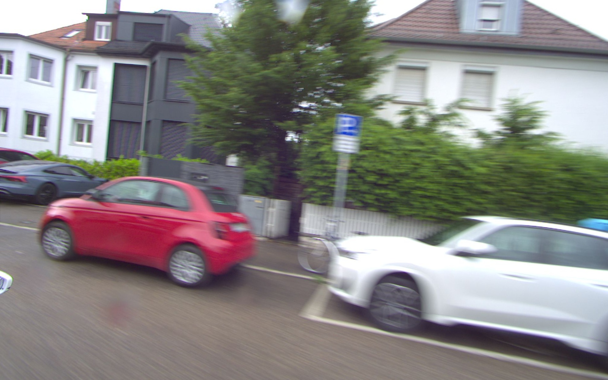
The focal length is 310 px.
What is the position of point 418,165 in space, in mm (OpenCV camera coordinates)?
(2827, -792, 7782)

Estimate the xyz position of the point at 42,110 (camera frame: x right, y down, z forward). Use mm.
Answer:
(-15119, -4879, 17969)

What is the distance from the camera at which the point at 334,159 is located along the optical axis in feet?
26.5

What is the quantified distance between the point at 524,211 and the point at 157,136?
16014 millimetres

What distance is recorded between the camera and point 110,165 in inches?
578

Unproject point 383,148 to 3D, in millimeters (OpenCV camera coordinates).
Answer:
(1956, -1207, 7809)

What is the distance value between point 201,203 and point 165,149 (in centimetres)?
1313

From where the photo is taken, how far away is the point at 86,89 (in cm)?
1868

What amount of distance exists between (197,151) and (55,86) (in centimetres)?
997

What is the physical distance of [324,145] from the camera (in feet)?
27.0

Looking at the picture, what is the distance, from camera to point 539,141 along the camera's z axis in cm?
811

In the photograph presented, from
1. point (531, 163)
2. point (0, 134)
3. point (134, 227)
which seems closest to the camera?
point (134, 227)

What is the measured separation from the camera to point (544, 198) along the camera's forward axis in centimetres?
739

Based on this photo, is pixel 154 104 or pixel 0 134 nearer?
pixel 154 104

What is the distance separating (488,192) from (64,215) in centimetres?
867

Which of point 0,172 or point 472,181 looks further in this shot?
point 0,172

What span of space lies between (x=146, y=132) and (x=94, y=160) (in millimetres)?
3277

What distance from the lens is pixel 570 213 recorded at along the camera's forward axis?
23.7ft

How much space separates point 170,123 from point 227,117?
7010 millimetres

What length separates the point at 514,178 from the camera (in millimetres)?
7438

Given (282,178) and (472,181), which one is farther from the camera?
(282,178)

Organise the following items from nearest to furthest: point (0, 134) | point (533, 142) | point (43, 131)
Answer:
point (533, 142)
point (0, 134)
point (43, 131)

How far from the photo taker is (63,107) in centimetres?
1813
